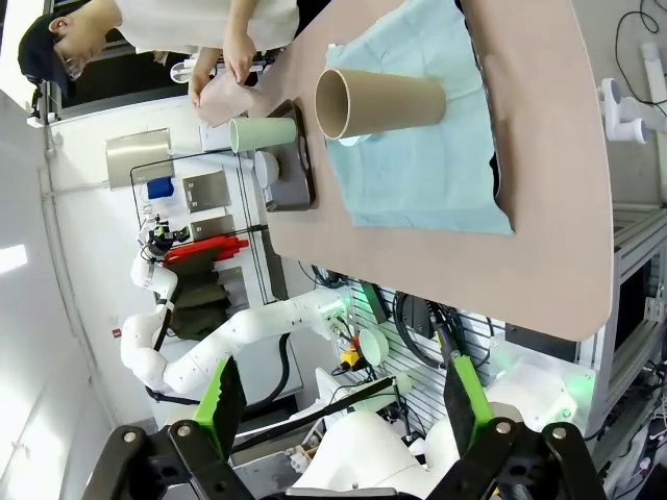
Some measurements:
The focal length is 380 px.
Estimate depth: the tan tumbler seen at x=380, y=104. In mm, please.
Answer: 412mm
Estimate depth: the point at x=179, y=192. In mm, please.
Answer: 4188mm
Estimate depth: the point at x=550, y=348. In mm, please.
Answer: 558mm
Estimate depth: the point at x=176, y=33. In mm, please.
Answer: 801mm
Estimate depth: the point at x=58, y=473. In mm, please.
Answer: 1995mm
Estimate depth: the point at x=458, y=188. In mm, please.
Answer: 477mm
